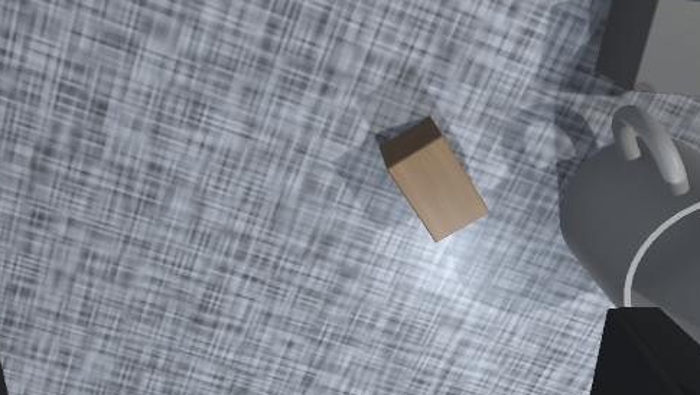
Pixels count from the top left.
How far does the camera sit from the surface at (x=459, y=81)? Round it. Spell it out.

thirty-five centimetres

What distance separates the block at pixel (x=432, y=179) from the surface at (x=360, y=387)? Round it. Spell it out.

sixteen centimetres

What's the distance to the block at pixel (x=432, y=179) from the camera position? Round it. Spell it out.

thirty-three centimetres

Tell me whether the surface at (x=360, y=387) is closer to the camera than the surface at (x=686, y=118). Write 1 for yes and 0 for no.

0

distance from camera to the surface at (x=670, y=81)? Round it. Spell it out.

thirty-one centimetres

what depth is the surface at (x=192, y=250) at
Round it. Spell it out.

thirty-eight centimetres

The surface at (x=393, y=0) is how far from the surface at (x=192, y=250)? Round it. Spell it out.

eighteen centimetres

